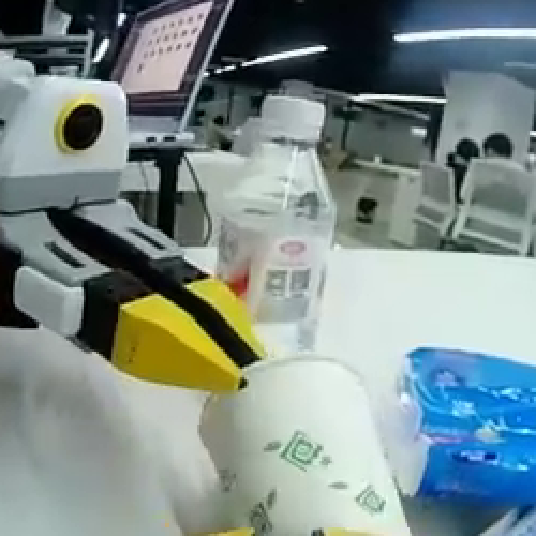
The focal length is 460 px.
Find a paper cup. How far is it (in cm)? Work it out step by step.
Location: (292, 440)
Edge pixels: (224, 507), (384, 459)
Size in pixels = √((384 − 224)² + (507 − 459)²) = 167 px
True size ≈ 5.7 cm
Distance from the camera = focal length × true size ÷ size in pixels = 460 × 5.7 ÷ 167 = 15.7 cm
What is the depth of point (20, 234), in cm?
16.4
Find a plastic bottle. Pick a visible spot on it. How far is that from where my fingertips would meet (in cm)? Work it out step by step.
Where the fingertips would meet: at (322, 516), depth ≈ 12.8 cm
Plastic bottle: at (277, 213), depth ≈ 21.2 cm
Ahead = object depth − fingertip depth = 21.2 − 12.8 = 8.4 cm
Right of the fingertips ≈ -1.5 cm
Down from the fingertips ≈ -11.1 cm
Total distance = √(ahead² + right² + down²) = √(8.4² + (-1.5)² + (-11.1)²) = 14.0 cm
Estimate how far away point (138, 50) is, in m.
0.65
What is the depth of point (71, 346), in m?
0.31
